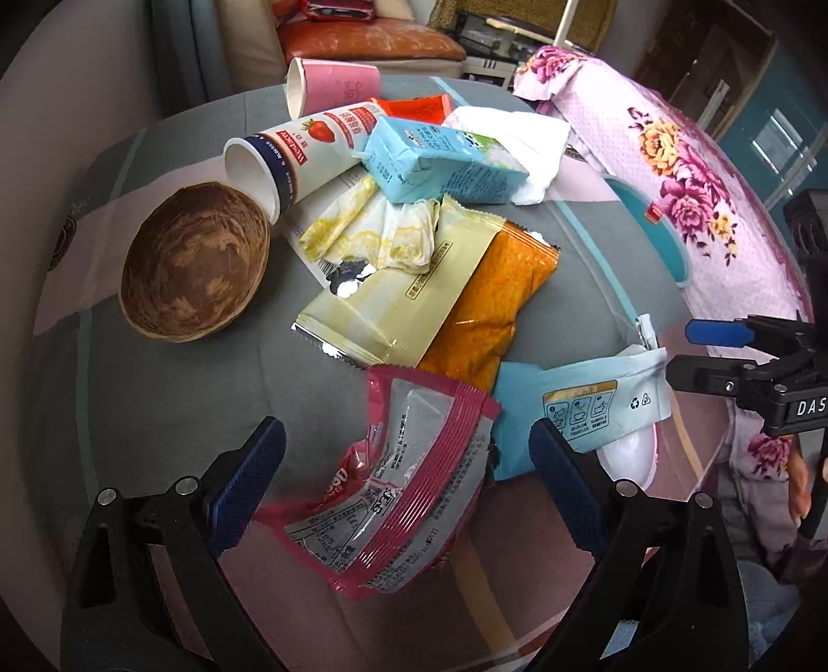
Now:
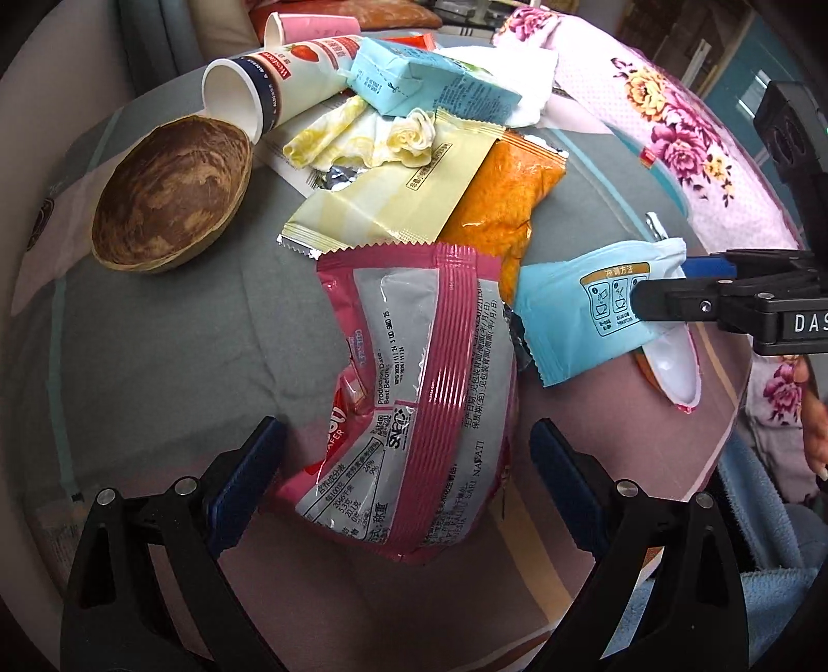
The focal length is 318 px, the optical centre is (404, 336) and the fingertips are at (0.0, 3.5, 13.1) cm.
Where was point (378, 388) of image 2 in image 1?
[377, 465]
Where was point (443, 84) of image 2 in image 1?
[451, 171]
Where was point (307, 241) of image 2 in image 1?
[318, 333]
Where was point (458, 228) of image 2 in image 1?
[449, 329]
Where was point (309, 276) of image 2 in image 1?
[319, 363]
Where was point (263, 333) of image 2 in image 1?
[277, 408]
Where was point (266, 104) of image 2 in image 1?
[282, 191]
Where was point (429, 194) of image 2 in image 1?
[425, 303]
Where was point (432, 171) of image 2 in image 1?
[430, 278]
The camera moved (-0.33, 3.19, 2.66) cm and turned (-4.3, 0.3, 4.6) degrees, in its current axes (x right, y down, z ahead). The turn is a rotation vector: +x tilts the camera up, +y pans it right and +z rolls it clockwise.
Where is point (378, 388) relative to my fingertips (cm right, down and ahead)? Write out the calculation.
In image 1: (377, 465)
Lens distortion: too large to triangulate
Depth by eye ≈ 9.2 cm
Right of the camera = (x - centre x) × depth / focal length = (378 - 404) × 9.2 / 318 = -0.8 cm
Down from the camera = (y - centre y) × depth / focal length = (388 - 336) × 9.2 / 318 = 1.5 cm
Offset = (right, down, depth) - fingertips = (-0.8, 1.5, 9.2) - (0.0, 3.5, 13.1) = (-0.8, -2.0, -3.9) cm
Between the fingers? no
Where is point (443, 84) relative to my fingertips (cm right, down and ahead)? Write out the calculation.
In image 1: (451, 171)
Lens distortion: too large to triangulate
Depth by eye ≈ 14.7 cm
Right of the camera ≈ 2.3 cm
Down from the camera ≈ -15.3 cm
Offset = (right, down, depth) - fingertips = (2.3, -15.3, 14.7) - (0.0, 3.5, 13.1) = (2.3, -18.8, 1.6) cm
Between the fingers? no
